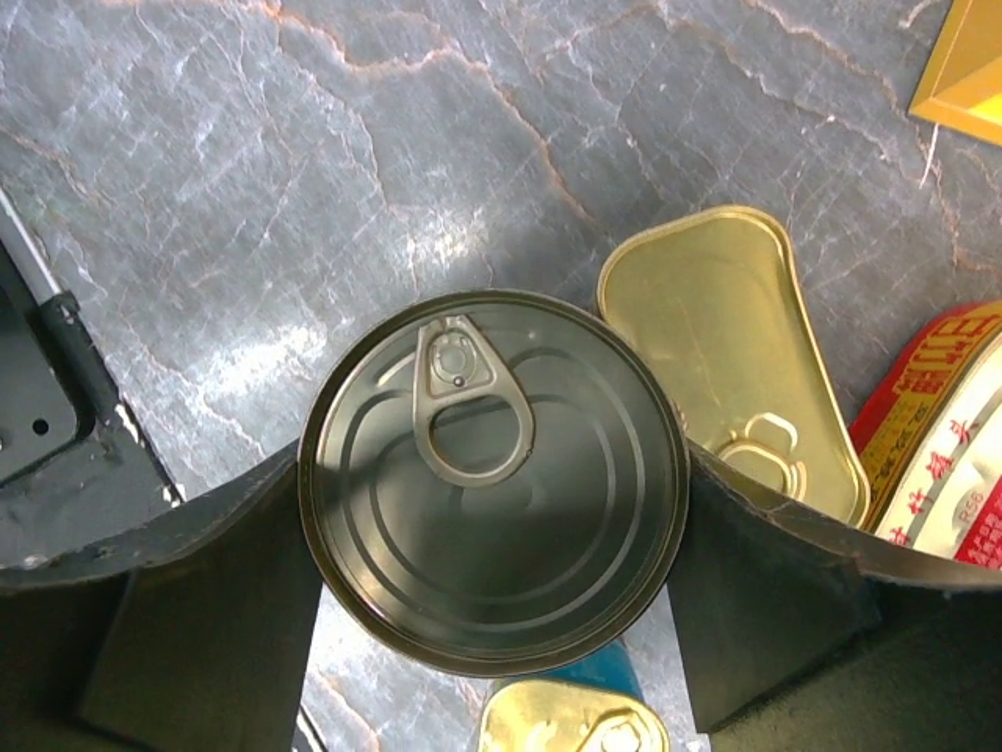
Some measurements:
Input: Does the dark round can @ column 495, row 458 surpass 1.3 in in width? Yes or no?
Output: yes
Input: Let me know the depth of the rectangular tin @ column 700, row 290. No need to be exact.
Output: Looks like 7 in.
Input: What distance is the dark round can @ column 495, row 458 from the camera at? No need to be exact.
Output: The camera is 4 in from the dark round can @ column 495, row 458.
